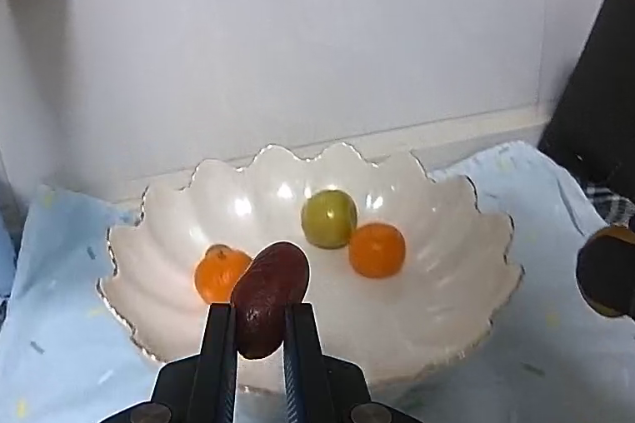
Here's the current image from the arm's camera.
Suppose the dark red date gets towed away from the black knife block at (632, 114). Which side of the dark red date is at the back, right or left?
right
If a vertical line swept across the image from right to left, which would it hit last: the green fruit at (328, 216) or the black knife block at (632, 114)?
the green fruit
In pixel coordinates with the origin at the top-left and y increasing downward, which has the smaller y value: the dark red date or the black knife block at (632, 114)?
the black knife block
If a photographer sorted just the dark red date and the green fruit at (328, 216) into near and far layers, would the green fruit at (328, 216) go in the foreground or the background?
the background
Should the photographer's focus distance for the dark red date be set farther or nearer compared with that for the black knife block at (632, 114)?
nearer
